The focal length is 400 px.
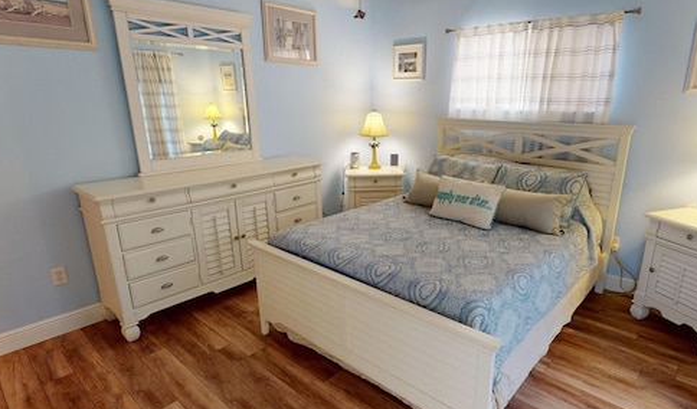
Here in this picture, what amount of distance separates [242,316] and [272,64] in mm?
1974

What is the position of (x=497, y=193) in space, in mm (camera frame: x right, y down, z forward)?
(938, -66, 2477)

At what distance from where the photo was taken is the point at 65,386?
6.94ft

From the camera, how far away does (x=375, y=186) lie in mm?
3764

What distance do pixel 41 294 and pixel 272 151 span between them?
1.82m

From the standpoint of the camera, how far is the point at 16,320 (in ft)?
7.98

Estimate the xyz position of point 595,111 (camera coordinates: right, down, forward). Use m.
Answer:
(1.74, -0.65, 2.75)

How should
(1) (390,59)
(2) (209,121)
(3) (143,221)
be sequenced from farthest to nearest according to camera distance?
(1) (390,59) > (2) (209,121) > (3) (143,221)

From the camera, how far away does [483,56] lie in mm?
3227

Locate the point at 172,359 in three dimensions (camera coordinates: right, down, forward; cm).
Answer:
(-98, 87, 230)

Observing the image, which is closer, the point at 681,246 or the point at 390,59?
the point at 681,246

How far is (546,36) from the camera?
2.87 m

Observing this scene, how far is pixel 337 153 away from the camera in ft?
13.1

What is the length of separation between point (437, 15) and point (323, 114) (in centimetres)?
131

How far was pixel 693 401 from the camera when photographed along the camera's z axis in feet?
6.02

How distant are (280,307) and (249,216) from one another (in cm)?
84

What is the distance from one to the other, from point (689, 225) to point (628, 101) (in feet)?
3.13

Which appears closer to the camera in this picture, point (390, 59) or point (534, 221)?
point (534, 221)

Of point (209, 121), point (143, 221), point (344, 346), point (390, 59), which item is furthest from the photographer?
point (390, 59)

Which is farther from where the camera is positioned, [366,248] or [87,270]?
[87,270]

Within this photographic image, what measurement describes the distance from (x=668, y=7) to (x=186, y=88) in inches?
122

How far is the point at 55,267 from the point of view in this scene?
251 centimetres

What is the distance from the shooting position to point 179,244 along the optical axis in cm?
259
